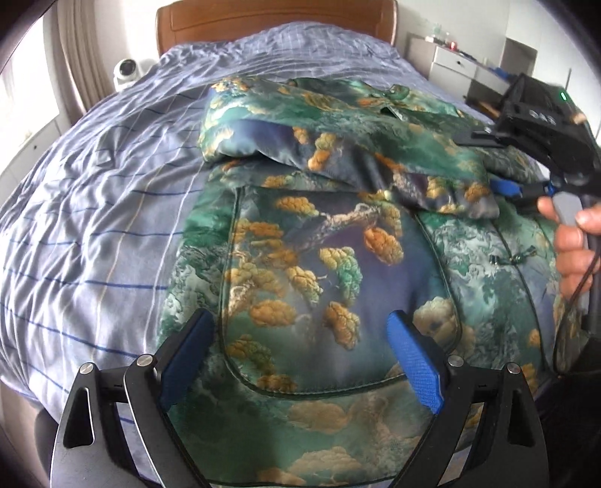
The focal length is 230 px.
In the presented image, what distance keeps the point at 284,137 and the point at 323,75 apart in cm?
54.3

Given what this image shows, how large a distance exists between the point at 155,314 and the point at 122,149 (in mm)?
309

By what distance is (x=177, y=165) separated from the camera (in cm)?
22.4

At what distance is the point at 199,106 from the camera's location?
0.339 m

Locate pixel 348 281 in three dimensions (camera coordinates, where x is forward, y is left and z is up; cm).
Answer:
(12.4, -2.7, -1.8)

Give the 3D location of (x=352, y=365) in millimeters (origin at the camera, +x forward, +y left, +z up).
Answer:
(101, -26, -56)

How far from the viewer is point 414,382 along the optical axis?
7.3 cm

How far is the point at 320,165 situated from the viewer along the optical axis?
0.539 ft

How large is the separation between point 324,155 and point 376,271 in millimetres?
92

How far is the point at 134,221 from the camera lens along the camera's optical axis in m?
0.171

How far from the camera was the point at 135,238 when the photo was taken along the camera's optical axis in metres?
0.161

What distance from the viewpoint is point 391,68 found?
784 millimetres

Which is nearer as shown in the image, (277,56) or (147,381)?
(147,381)

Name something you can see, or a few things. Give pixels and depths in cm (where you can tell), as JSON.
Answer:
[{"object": "striped blue bed", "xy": [94, 210]}, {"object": "green robe", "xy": [319, 263], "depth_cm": 13.1}]

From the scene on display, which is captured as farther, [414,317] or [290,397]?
[414,317]

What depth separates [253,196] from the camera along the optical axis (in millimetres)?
165

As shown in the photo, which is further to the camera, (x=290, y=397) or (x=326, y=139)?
(x=326, y=139)
